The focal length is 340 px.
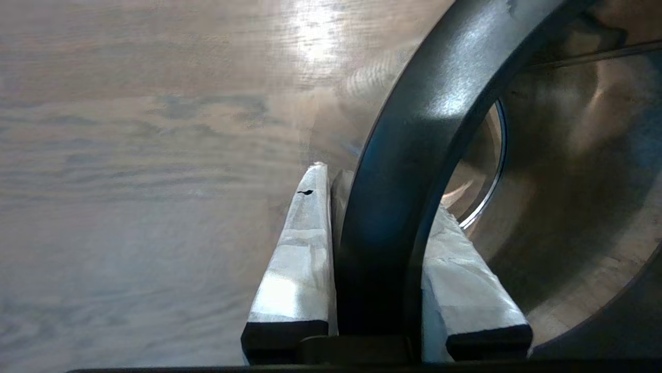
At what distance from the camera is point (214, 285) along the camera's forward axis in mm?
467

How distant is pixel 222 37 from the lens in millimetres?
402

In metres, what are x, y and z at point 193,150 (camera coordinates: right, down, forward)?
(-0.176, -0.052, 0.430)

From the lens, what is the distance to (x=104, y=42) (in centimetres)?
40.4

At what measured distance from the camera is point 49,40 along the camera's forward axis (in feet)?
1.327

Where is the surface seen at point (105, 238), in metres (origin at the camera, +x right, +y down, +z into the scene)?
(-0.305, 0.064, 0.454)

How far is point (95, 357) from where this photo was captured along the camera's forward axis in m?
0.491

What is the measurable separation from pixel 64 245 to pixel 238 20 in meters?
0.379

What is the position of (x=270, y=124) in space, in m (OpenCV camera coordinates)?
(-0.076, -0.084, 0.423)

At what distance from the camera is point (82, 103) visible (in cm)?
41.9

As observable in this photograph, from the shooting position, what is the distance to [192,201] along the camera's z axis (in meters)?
0.443

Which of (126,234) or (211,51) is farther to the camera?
(126,234)

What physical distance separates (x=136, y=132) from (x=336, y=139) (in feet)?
0.834

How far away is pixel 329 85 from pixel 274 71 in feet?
0.228

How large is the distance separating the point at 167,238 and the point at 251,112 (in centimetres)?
20.5

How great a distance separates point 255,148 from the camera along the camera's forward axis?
1.408ft

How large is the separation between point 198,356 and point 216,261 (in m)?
0.153

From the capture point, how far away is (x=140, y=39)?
0.403m

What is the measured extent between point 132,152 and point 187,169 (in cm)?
7.3
